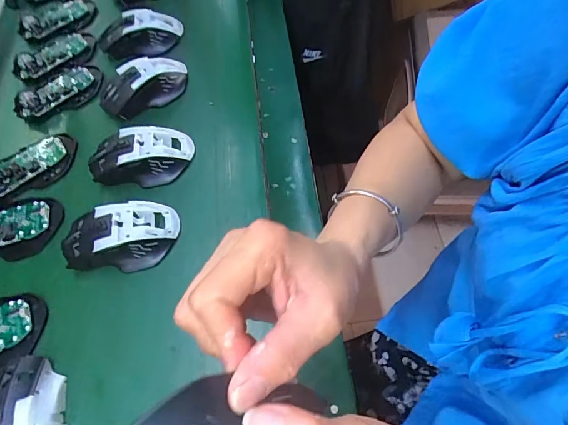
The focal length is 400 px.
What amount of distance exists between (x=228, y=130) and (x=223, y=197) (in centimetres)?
8.8

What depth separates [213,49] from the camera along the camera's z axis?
1.864 ft

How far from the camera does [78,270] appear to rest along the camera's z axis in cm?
40.1

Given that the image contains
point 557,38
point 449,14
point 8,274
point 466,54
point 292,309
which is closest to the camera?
point 292,309

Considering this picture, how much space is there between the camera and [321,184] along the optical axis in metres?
1.159

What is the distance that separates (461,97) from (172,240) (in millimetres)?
291

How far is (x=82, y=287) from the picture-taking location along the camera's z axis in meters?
0.394

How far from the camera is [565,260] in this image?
23.3 centimetres

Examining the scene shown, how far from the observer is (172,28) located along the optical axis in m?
0.558

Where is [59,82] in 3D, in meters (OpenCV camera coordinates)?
(-0.301, -0.175, 0.540)

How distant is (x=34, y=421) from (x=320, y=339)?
280 millimetres

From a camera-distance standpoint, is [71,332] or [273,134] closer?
[71,332]

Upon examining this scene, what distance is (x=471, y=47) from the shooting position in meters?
0.275

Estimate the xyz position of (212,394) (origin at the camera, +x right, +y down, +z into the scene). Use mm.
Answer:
(-30, 75, 166)

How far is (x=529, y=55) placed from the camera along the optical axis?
0.797 feet

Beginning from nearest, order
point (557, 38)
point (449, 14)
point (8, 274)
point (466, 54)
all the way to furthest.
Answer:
point (557, 38) → point (466, 54) → point (8, 274) → point (449, 14)

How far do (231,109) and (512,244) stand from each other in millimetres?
354

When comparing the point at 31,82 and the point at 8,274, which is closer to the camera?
the point at 8,274

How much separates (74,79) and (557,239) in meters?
0.568

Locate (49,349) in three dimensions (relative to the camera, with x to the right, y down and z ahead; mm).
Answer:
(-216, 126, 371)

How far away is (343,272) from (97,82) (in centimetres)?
47.8

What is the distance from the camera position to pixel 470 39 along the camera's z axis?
0.909 feet

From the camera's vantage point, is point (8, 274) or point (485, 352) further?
point (8, 274)
